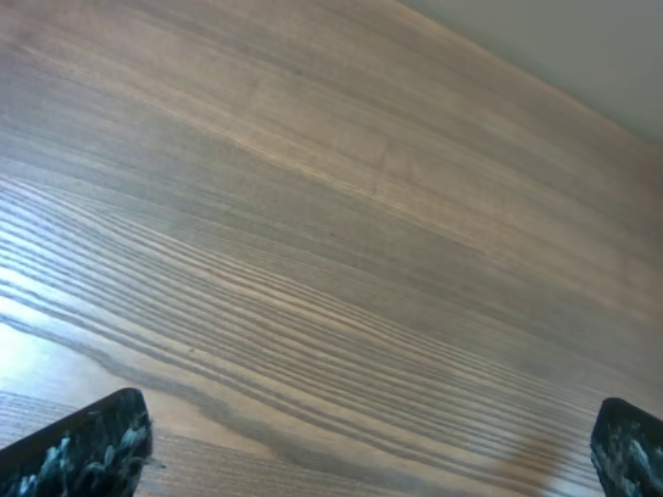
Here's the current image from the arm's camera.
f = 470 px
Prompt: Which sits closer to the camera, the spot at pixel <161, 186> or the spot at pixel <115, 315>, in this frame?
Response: the spot at pixel <115, 315>

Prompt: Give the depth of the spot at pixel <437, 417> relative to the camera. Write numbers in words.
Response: four hundred twenty-four millimetres

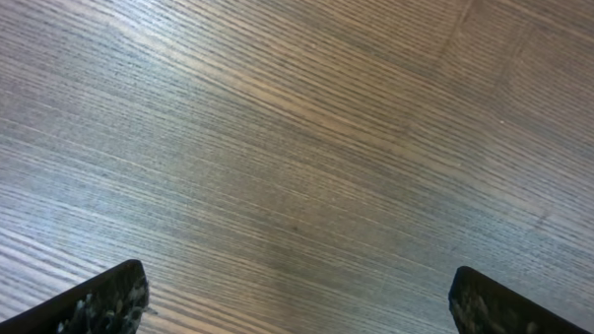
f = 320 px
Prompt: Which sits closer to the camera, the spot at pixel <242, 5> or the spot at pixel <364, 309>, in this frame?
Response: the spot at pixel <242, 5>

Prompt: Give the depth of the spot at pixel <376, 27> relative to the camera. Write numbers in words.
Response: one hundred sixty-seven millimetres

